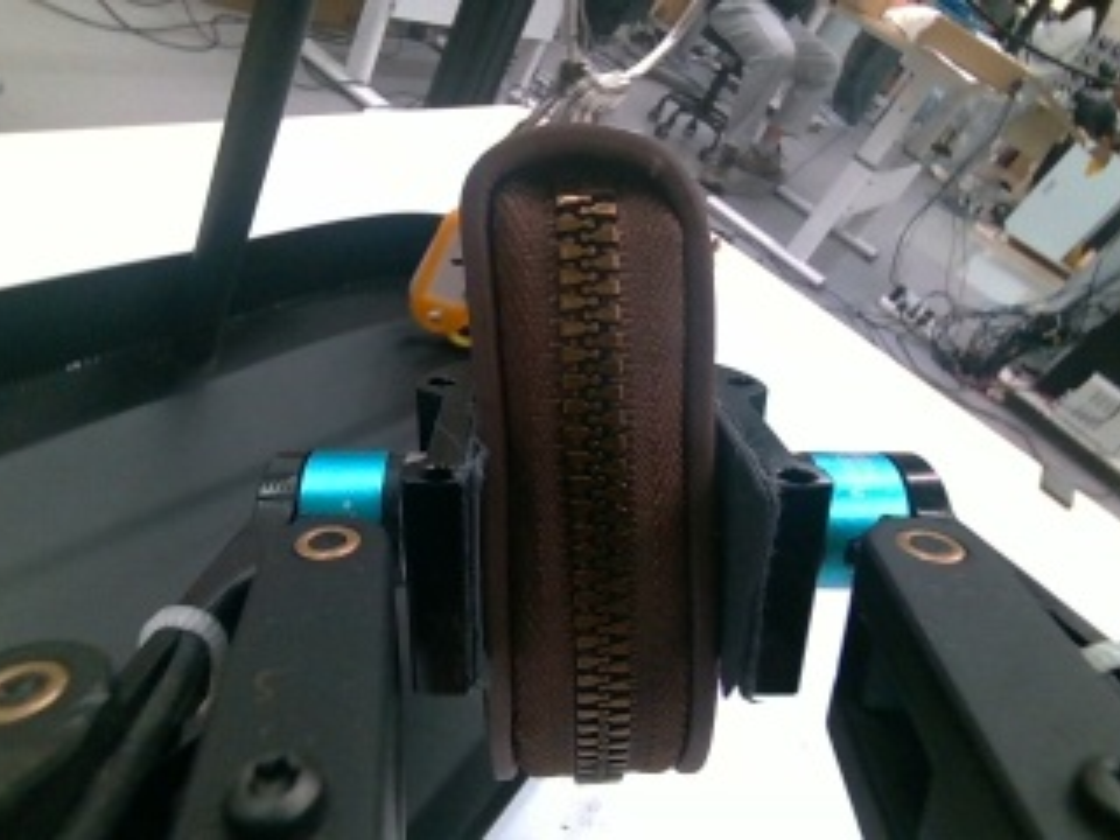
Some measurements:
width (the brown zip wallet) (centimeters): 2.7
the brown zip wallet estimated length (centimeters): 8.0
